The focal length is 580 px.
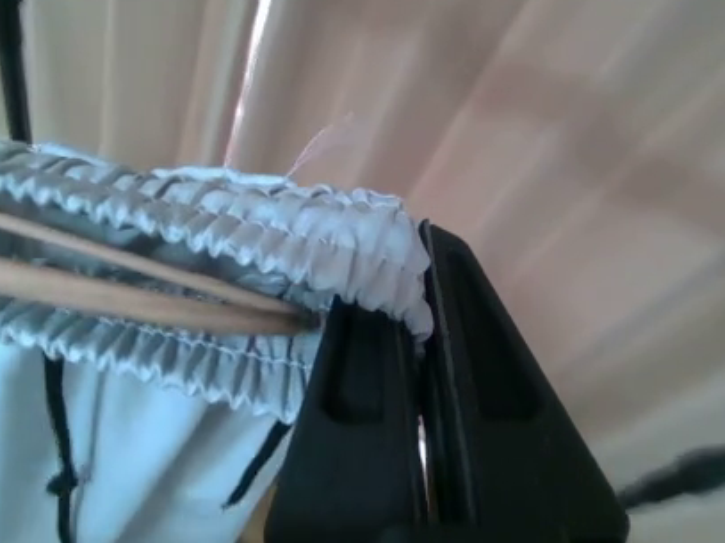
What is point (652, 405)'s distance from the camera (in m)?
1.004

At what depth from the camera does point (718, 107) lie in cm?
58.6

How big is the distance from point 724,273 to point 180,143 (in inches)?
31.74

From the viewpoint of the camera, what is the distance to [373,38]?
661 mm

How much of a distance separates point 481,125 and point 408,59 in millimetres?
119

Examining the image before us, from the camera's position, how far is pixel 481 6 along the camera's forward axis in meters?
0.591

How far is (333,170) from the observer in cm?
84.1

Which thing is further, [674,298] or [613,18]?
[674,298]

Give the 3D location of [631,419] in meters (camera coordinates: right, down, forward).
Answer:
(0.493, 0.271, 1.055)

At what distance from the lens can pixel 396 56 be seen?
0.666 m

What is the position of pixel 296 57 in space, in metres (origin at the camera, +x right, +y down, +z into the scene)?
(-0.082, -0.266, 0.715)

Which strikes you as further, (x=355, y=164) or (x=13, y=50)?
(x=355, y=164)

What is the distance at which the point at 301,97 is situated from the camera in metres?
0.758

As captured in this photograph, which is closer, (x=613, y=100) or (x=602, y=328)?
(x=613, y=100)

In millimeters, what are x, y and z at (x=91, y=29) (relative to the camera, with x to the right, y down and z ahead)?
(-382, -342, 808)

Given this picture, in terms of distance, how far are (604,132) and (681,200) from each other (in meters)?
0.132

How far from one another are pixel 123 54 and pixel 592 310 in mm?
785

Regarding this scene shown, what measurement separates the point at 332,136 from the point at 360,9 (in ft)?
0.633

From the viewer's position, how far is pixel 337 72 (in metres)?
0.710

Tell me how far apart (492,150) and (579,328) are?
1.186 ft

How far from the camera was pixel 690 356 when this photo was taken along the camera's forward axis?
0.883m
